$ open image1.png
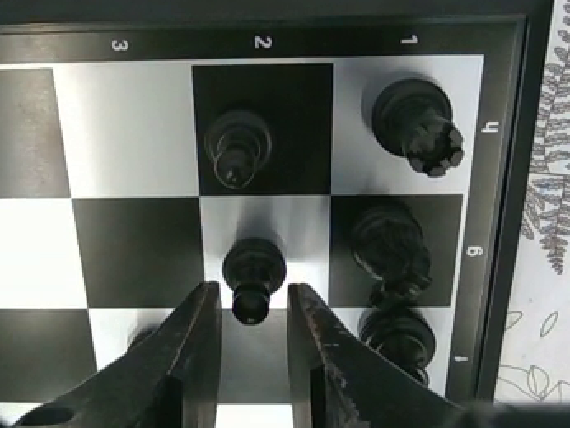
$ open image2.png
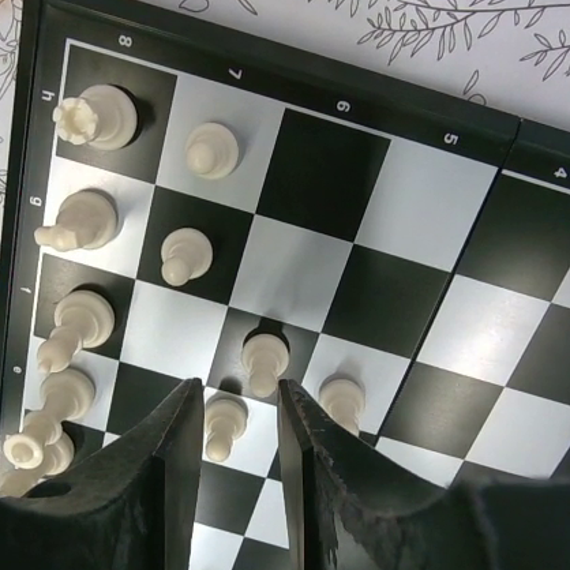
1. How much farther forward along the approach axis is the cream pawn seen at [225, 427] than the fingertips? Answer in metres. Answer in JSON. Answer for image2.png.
{"estimate_m": 0.010}
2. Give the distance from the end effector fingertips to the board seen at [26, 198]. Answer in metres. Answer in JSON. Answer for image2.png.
{"estimate_m": 0.091}
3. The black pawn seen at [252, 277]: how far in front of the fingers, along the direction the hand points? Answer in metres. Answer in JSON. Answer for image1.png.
{"estimate_m": 0.007}
